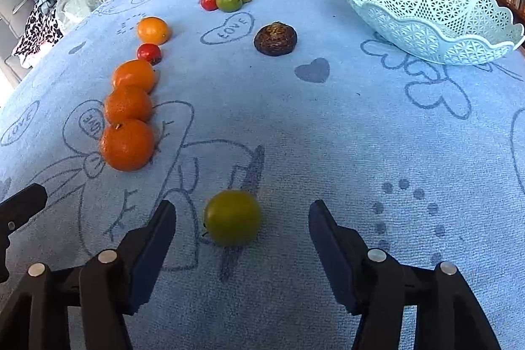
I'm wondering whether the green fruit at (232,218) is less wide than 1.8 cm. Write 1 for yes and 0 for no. 0
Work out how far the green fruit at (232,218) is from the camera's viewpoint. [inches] 4.7
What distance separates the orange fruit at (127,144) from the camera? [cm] 16.1
